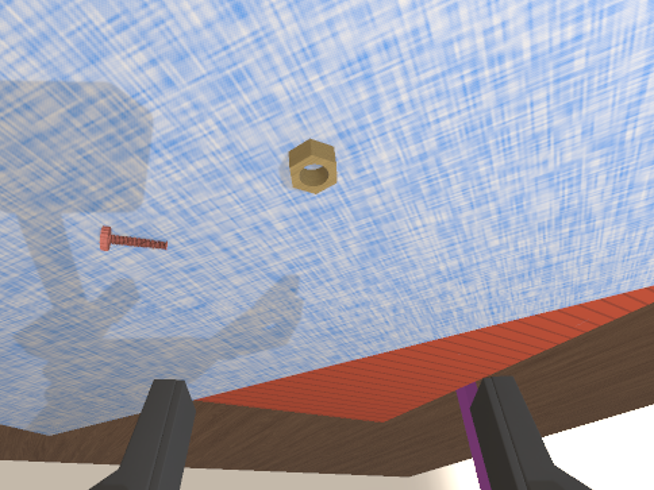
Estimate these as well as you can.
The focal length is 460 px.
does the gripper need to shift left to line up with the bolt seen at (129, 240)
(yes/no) Yes
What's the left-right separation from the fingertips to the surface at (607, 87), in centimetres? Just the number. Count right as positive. 10.9
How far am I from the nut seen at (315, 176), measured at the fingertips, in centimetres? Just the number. 10.9
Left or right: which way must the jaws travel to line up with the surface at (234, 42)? left
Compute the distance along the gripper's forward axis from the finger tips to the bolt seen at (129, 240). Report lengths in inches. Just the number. 4.3
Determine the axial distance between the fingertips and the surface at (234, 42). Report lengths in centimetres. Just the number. 9.9
